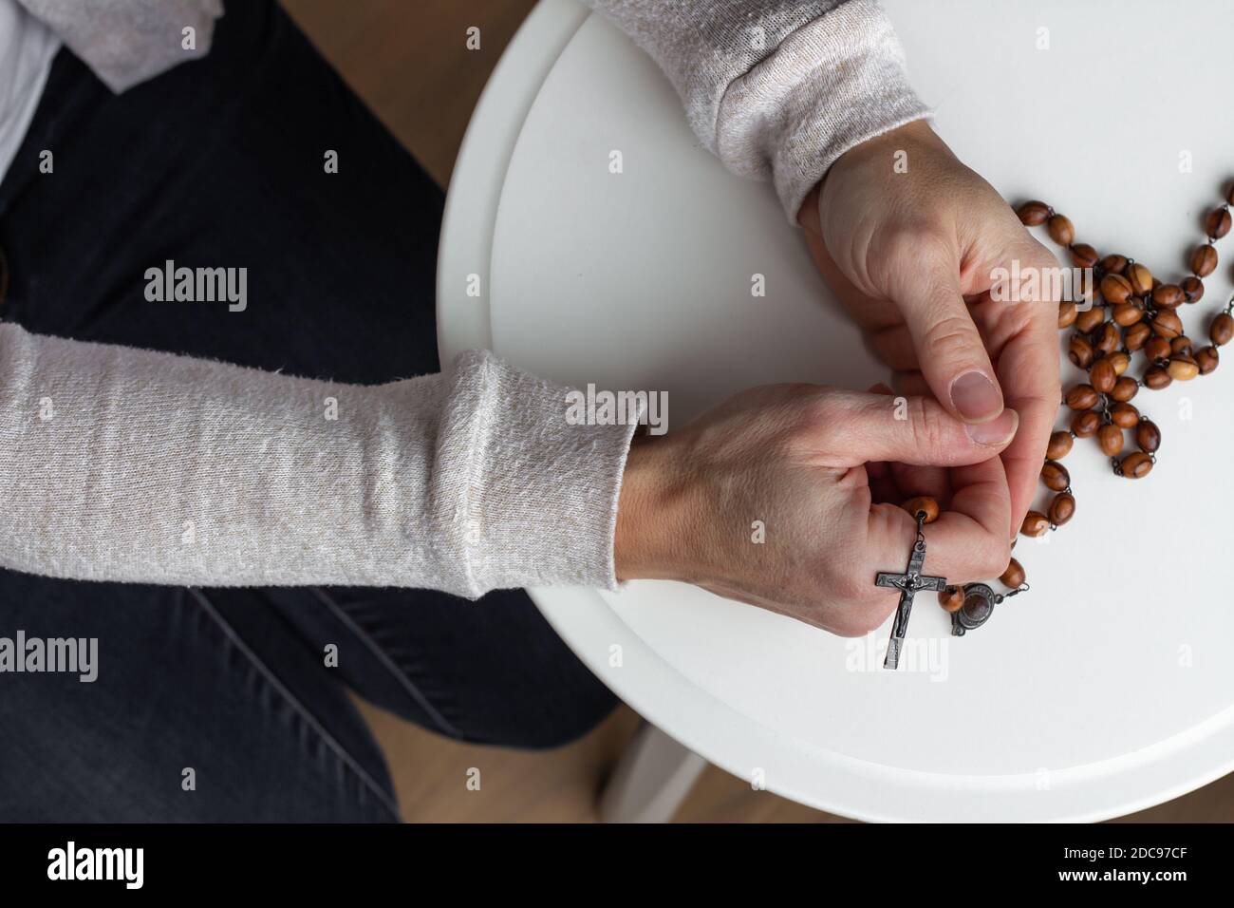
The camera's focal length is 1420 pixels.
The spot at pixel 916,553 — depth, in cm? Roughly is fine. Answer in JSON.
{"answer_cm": 49}
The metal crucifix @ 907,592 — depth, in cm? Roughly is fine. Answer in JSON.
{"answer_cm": 50}
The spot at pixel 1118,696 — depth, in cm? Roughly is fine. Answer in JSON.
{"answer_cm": 53}
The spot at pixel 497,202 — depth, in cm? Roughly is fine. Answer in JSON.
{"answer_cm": 55}
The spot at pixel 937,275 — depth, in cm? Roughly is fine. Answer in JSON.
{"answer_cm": 50}
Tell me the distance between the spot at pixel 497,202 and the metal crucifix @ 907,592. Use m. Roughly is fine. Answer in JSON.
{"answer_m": 0.21}
